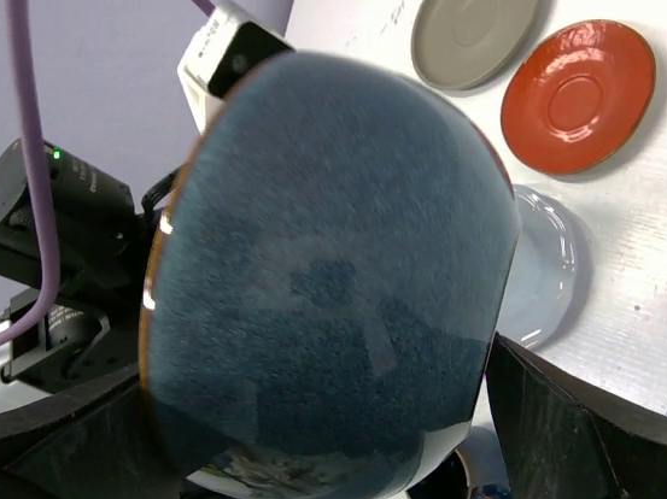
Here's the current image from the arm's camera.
Question: fingertips—the orange-red plate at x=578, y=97 distance? No need to be exact.
Answer: 325 mm

